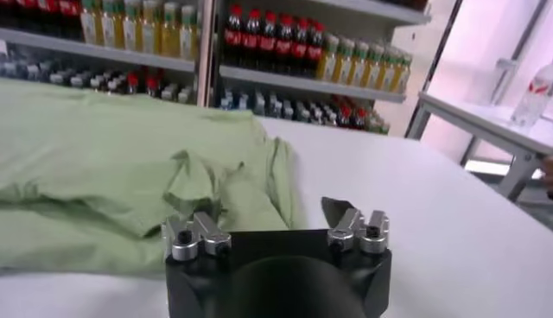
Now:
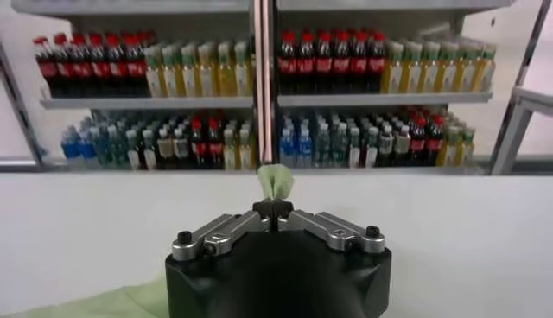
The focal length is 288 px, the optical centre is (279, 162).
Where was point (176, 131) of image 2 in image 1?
[110, 84]
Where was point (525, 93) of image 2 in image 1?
[426, 97]
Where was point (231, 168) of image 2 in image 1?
hidden
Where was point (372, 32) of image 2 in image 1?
[316, 23]
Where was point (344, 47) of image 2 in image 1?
[287, 31]
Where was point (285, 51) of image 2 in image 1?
[232, 23]
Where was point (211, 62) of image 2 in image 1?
[155, 18]
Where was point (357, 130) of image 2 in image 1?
[291, 110]
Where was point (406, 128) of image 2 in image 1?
[334, 115]
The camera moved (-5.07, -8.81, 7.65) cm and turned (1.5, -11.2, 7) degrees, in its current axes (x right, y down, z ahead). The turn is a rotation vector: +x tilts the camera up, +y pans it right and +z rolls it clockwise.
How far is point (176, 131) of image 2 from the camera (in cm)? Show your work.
In image 1: (110, 84)
Lens distortion: small
With the camera's turn undone = (110, 84) rotated by (-1.5, 11.2, -7) degrees = (173, 114)
Parallax in y = 114 − 131 = -17 px
Pixels from centre = 114 − 162 = -48 px
Depth = (focal length × move down − pixels from centre × move ahead) ÷ parallax = (288 × (-8.81) − (-48) × 7.65) ÷ (-17) = (-2537.28 − (-367.2)) ÷ (-17) = -2170.08 ÷ (-17) = 127.7 cm
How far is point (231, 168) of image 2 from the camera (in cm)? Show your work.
In image 1: hidden, so can't triangulate
Depth by eye ≈ 130.5 cm
